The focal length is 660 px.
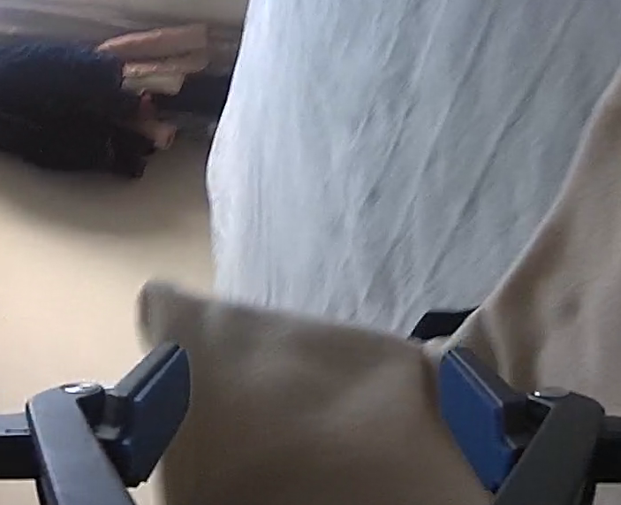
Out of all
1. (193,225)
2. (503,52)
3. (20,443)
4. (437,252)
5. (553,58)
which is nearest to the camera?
(20,443)

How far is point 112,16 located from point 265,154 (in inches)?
71.08

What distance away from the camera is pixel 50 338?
218.5cm

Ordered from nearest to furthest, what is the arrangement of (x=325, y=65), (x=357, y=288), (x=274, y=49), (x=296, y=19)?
(x=357, y=288), (x=325, y=65), (x=296, y=19), (x=274, y=49)

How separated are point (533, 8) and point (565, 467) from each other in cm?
24.2

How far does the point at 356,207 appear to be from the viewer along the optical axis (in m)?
0.54

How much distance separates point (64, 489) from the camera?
2.67 inches

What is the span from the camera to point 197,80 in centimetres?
261.5

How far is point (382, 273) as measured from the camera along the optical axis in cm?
46.4

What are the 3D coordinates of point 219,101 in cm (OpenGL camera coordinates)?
(-37.9, 62.5, -266.7)

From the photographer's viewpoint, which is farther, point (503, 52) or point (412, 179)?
point (412, 179)

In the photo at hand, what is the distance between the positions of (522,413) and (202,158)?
2.80 metres

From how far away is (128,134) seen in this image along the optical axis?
251.5cm

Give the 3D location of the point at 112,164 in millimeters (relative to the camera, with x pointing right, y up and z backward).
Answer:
(-806, 349, -2580)

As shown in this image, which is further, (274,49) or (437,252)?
(274,49)

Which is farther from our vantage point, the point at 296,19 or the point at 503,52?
the point at 296,19

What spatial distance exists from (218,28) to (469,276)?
2465 mm

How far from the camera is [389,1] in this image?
1.554ft

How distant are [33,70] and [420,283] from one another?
7.780ft

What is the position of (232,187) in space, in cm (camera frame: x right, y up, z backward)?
(-17.8, 14.7, -149.4)

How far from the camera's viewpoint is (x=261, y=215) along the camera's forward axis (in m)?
1.09

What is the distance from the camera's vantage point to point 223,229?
5.250 ft

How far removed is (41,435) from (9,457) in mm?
10
